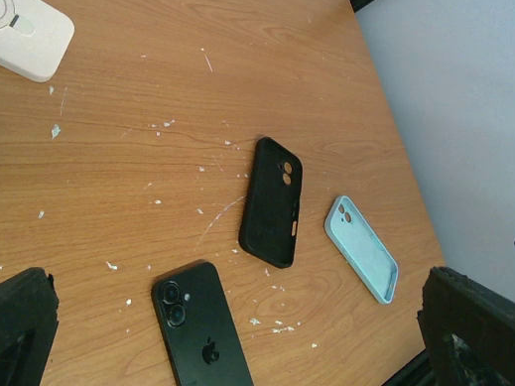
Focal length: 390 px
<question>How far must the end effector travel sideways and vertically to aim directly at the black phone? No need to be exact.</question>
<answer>3 cm to the left, then 22 cm down</answer>
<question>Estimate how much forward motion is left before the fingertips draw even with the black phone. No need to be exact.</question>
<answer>Around 17 cm</answer>
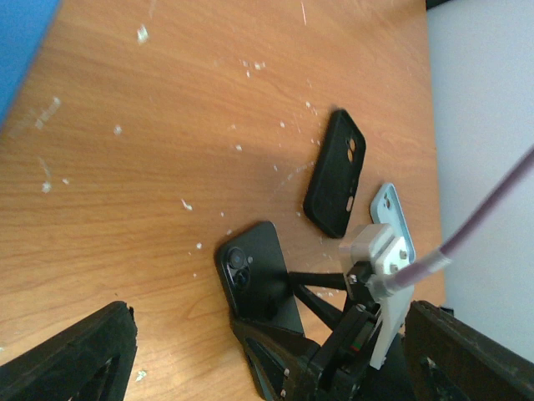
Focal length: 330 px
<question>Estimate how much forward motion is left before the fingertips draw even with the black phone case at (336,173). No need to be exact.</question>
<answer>Around 29 cm</answer>
